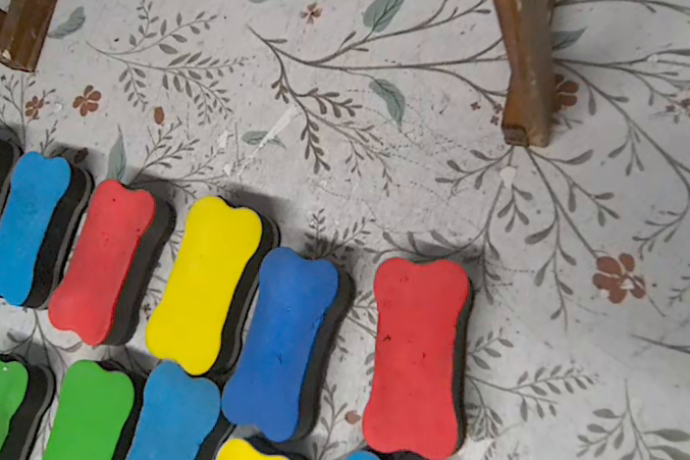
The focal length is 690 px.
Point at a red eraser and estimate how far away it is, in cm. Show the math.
Pixel: (411, 421)
Edge pixels: (375, 356), (460, 361)
Span in the image = sqrt((460 - 375)^2 + (361 - 356)^2) = 85 px
True span: about 3.3 cm
Distance from the camera = focal length * true span / span in the image = 690 * 3.3 / 85 = 26.8 cm
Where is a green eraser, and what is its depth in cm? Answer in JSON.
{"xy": [85, 447], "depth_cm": 30.8}
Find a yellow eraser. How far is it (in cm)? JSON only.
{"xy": [201, 306], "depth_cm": 30.7}
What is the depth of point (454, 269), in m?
0.27
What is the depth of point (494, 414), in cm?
27.4
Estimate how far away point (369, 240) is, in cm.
30.9
